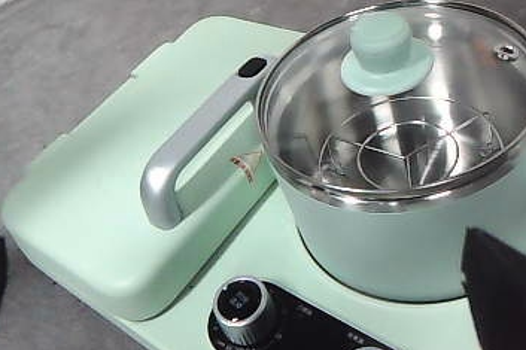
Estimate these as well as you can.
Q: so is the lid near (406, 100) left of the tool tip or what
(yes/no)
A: no
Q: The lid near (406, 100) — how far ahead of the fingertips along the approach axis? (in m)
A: 0.245
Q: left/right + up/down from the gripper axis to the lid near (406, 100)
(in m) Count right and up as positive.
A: (0.096, -0.069)
